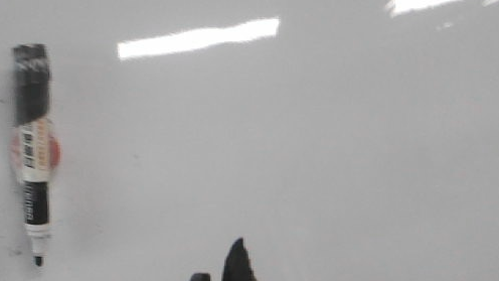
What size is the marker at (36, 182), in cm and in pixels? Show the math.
Real span ≈ 13.9 cm
Endpoints: (30, 44), (40, 264)
Span in the image = √((40 − 30)² + (264 − 44)²) = 220 px
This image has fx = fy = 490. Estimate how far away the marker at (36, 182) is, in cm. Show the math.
Depth = focal length × real span / span in the image = 490 × 13.9 / 220 = 31.0 cm
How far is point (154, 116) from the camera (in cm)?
34.2
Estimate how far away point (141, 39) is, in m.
0.33
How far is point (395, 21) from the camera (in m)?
0.37
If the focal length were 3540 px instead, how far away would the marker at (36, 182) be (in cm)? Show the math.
Depth = focal length × real span / span in the image = 3540 × 13.9 / 220 = 223.7 cm
